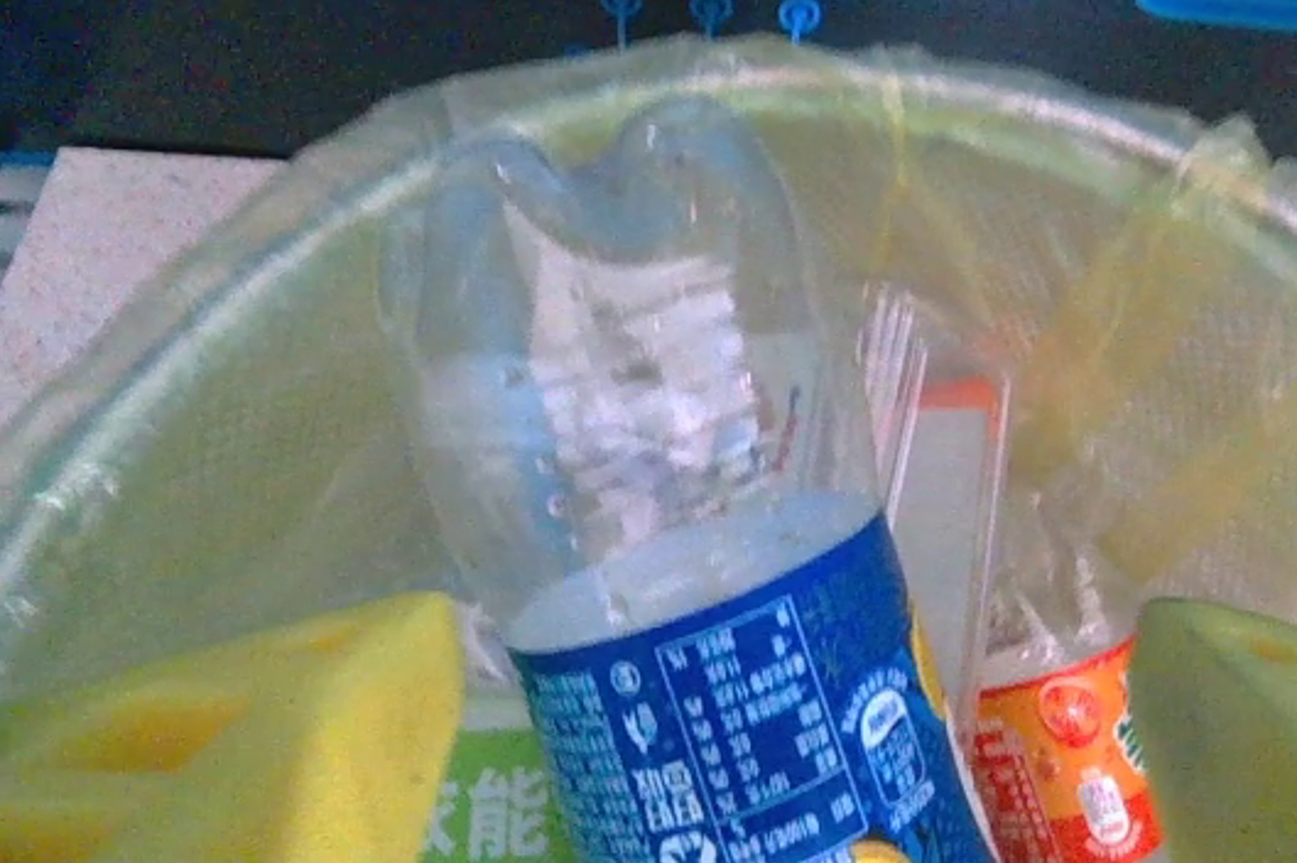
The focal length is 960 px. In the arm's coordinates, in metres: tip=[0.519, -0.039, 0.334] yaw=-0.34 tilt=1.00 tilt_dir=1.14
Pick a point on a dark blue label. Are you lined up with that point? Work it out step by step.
Dark blue label: at (734, 687)
Going straight down, the gripper lands at: (766, 674)
Error right in the picture ~ -0.004 m
Error up in the picture ~ -0.001 m
Picture right, in the arm's axes = (cos(yaw), sin(yaw)) = (cos(-0.34), sin(-0.34)) = (0.943, -0.333)
Picture up, in the arm's axes = (-sin(yaw), cos(yaw)) = (0.333, 0.943)
Move = error right * picture right + error up * picture up = -0.004 * (0.943, -0.333) + (-0.001) * (0.333, 0.943) = (-0.004, 0.000) m
Target = tip + move = (0.519, -0.039) + (-0.004, 0.000) = (0.515, -0.039) m
Distance to move = sqrt((-0.004)**2 + 0.000**2) = 0.004 m
Lined up (within 0.02 m)? 0.004 < 0.02, so yes
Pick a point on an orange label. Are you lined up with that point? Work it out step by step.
Orange label: at (1062, 785)
Going straight down, the gripper lands at: (766, 674)
Error right in the picture ~ 0.079 m
Error up in the picture ~ -0.006 m
Picture right, in the arm's axes = (cos(yaw), sin(yaw)) = (cos(-0.34), sin(-0.34)) = (0.943, -0.333)
Picture up, in the arm's axes = (-sin(yaw), cos(yaw)) = (0.333, 0.943)
Move = error right * picture right + error up * picture up = 0.079 * (0.943, -0.333) + (-0.006) * (0.333, 0.943) = (0.072, -0.032) m
Target = tip + move = (0.519, -0.039) + (0.072, -0.032) = (0.591, -0.071) m
Distance to move = sqrt(0.072**2 + (-0.032)**2) = 0.079 m
Lined up (within 0.02 m)? 0.079 >= 0.02, so no
